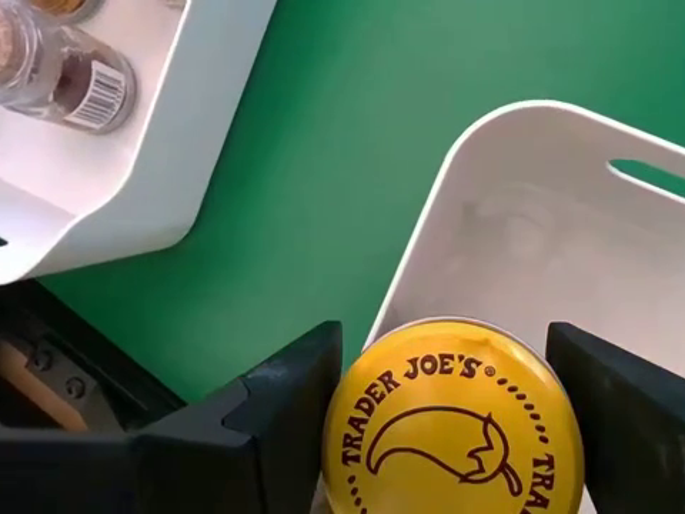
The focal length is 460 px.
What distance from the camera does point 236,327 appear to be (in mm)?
226

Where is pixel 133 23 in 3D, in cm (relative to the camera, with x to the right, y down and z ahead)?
(-9.8, -11.1, 23.0)

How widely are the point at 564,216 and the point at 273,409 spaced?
0.522 feet

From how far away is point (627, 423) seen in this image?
63mm

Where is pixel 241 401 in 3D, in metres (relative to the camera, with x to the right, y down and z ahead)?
(-0.014, 0.021, 0.067)

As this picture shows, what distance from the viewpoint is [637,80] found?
172 millimetres

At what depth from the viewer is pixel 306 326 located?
0.216 meters

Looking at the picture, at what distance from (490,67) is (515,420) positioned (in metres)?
0.158

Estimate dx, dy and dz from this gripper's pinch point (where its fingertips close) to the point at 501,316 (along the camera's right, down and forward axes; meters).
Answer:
(0.046, 0.005, 0.081)

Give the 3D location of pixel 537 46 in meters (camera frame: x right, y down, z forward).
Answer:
(0.080, -0.086, 0.182)

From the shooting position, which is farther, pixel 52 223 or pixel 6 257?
pixel 52 223

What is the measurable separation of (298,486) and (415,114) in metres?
0.160

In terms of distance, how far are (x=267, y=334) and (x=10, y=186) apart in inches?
6.05

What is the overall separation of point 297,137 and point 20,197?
5.74 inches

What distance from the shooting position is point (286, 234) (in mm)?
217

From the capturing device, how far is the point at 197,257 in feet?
0.751

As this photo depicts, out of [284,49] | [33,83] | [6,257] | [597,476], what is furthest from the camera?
[284,49]

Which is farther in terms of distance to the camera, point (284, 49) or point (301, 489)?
point (284, 49)

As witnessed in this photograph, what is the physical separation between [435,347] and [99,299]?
0.215 metres

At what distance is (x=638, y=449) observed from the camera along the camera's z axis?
2.35 inches

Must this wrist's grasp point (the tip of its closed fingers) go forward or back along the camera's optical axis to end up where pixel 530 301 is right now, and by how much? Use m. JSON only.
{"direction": "forward", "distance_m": 0.079}

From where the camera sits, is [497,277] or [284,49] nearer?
[497,277]

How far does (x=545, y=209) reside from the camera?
0.604 feet

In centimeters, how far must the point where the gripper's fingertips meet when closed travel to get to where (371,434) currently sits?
3.3

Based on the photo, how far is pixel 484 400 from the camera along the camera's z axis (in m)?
0.077

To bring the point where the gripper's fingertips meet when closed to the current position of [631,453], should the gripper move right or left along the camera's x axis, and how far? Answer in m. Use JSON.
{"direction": "right", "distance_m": 0.020}

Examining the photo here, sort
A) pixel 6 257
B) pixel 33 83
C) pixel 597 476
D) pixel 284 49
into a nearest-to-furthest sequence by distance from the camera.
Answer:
pixel 597 476
pixel 6 257
pixel 33 83
pixel 284 49
